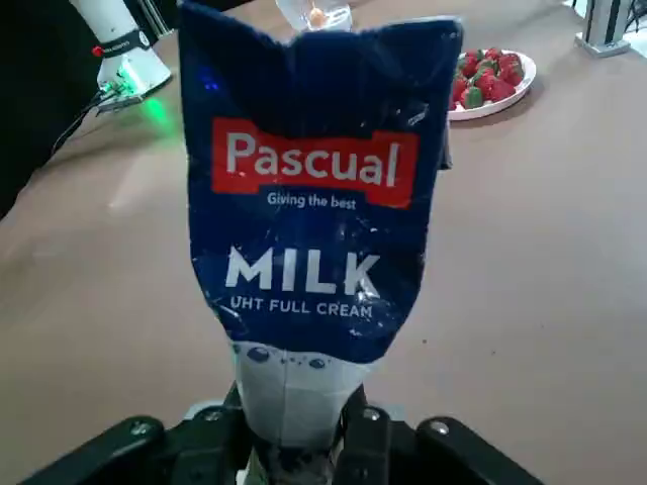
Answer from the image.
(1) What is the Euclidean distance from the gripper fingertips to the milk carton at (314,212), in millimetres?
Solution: Close to 93 millimetres.
